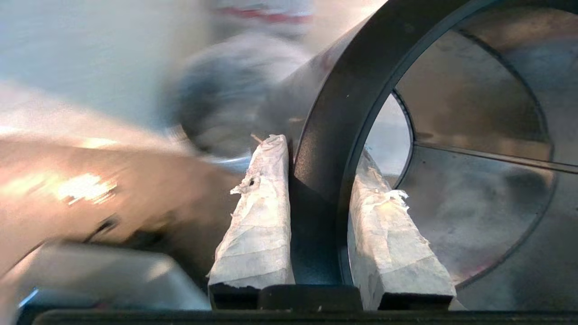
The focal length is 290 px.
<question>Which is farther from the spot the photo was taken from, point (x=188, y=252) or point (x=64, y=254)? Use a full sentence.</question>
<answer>Seen from the camera, of point (x=188, y=252) and point (x=64, y=254) the further one is point (x=188, y=252).</answer>
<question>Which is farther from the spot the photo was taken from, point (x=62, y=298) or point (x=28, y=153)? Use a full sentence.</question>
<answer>Seen from the camera, of point (x=62, y=298) and point (x=28, y=153) the further one is point (x=28, y=153).</answer>
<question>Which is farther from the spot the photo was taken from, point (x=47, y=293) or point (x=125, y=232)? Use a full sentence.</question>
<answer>Seen from the camera, of point (x=47, y=293) and point (x=125, y=232) the further one is point (x=125, y=232).</answer>
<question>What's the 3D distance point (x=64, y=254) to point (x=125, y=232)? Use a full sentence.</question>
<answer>Taking depth into account, point (x=64, y=254) and point (x=125, y=232) are 9.7 inches apart.</answer>
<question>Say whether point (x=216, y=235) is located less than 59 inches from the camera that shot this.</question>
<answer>Yes</answer>
